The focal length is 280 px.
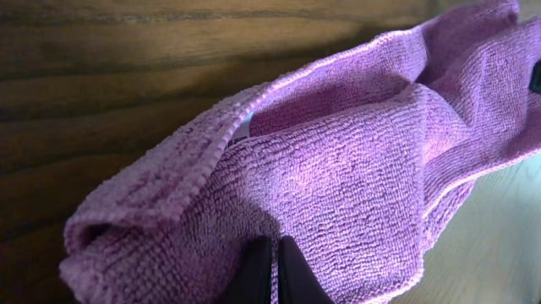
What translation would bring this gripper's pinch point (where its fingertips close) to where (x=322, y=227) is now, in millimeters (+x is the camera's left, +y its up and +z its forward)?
(-20, 5, 9)

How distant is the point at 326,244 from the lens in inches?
4.12

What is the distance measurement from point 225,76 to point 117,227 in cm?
6.0

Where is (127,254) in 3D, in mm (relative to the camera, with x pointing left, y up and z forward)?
(33, -23, 62)

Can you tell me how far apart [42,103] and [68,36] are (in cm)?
1.9

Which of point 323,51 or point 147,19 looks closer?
point 147,19

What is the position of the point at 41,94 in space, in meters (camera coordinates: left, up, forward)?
(0.057, 0.014, 0.067)

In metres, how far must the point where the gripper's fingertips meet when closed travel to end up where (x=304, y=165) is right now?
0.032

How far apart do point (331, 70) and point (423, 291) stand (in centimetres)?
16.3

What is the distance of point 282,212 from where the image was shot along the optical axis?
96mm

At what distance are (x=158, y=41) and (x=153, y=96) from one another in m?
0.017

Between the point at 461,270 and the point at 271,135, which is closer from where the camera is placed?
the point at 271,135

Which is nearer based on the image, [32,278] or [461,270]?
[32,278]

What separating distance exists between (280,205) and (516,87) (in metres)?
0.160

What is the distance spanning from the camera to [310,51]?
12.6 cm

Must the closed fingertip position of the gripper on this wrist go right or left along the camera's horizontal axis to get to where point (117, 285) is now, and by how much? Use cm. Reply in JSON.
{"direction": "left", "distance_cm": 3.3}

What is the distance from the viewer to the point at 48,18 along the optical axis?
0.224 feet

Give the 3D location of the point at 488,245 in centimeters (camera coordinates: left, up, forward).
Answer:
(-21.4, -9.2, 26.9)

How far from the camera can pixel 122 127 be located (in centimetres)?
7.7

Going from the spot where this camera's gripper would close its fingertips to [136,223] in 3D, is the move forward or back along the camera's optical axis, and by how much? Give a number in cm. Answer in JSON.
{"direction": "back", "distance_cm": 3.4}

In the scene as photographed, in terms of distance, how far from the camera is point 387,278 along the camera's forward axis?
4.47 inches

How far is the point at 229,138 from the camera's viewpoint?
3.07 inches

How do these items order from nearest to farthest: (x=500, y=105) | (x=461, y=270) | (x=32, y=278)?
(x=32, y=278)
(x=500, y=105)
(x=461, y=270)

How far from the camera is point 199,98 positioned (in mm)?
92

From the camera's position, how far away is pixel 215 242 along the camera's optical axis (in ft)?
0.258

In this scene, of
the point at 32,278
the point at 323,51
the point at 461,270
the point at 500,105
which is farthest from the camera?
the point at 461,270

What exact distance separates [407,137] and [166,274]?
0.104m
